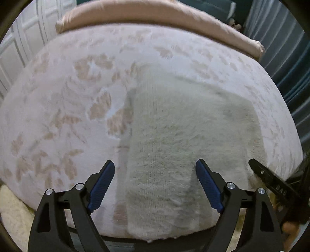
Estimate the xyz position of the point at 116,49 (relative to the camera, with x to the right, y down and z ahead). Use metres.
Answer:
(-0.129, -0.264, 0.312)

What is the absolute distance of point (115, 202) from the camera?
14.6 cm

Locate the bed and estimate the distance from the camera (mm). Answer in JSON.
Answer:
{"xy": [58, 109], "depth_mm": 192}

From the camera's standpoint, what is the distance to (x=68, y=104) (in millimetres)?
201

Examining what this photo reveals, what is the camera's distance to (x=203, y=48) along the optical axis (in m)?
0.429

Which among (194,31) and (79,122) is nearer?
(79,122)

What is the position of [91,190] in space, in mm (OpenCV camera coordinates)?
(-44, 41, 66)

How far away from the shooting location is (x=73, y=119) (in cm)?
18.9

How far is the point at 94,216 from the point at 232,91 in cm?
46.2

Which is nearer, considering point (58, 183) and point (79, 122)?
point (58, 183)

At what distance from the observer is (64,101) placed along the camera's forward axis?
0.202m

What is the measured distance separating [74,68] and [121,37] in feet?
0.791

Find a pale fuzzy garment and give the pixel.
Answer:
[174,136]

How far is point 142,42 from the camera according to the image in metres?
0.357

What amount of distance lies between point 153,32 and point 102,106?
474mm

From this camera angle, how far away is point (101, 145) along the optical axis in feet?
0.590

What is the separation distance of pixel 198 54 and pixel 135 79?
311mm

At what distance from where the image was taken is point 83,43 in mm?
324

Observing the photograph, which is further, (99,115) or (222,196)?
(99,115)
